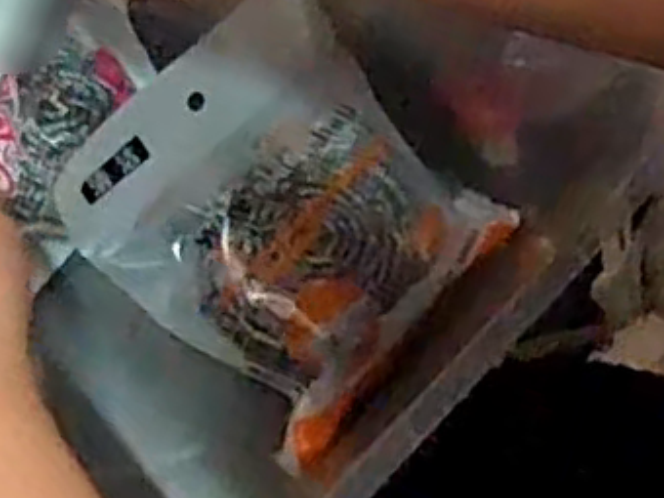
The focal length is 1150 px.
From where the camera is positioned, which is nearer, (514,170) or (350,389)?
(350,389)

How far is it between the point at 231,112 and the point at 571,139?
0.136 meters

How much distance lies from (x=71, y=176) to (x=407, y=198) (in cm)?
13.4

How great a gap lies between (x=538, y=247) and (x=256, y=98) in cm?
12.9

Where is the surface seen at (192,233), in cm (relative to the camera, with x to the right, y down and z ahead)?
(-5.5, -0.6, 45.3)

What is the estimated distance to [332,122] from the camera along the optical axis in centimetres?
47.5

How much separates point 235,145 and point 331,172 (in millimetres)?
40

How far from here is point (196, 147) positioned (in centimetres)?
45.7

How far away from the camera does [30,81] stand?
0.456 metres

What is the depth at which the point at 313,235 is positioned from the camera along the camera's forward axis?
0.453 meters

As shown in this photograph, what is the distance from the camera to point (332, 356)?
440 mm

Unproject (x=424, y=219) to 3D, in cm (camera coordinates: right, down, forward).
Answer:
(3.7, -1.2, 46.5)

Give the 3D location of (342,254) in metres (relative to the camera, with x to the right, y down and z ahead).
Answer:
(0.004, 0.002, 0.451)

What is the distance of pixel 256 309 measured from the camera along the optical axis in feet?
1.468

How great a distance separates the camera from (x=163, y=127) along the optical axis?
454mm

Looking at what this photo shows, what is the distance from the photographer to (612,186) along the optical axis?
1.501ft

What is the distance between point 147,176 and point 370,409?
0.410 feet

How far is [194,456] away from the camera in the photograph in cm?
46.3
